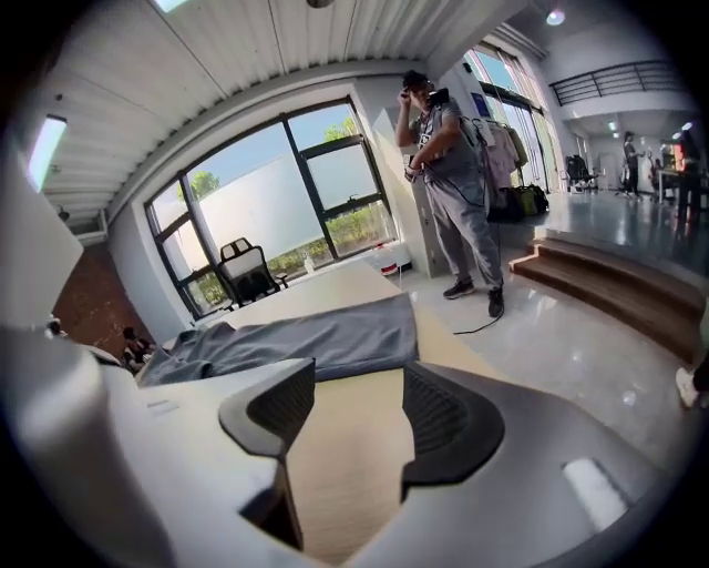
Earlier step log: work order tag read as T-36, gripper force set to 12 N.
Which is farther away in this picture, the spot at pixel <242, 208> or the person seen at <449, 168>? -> the spot at pixel <242, 208>
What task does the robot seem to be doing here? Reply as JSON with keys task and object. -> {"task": "handling or folding fabric on a table", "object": "grey cloth"}
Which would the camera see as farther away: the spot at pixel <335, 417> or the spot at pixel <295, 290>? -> the spot at pixel <295, 290>
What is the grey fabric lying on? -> the light-coloured table
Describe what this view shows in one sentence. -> A fisheye gripper view of a table with a grey cloth spread on it, with a person standing beside it in a bright room with large windows and wooden steps.
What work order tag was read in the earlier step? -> T-36
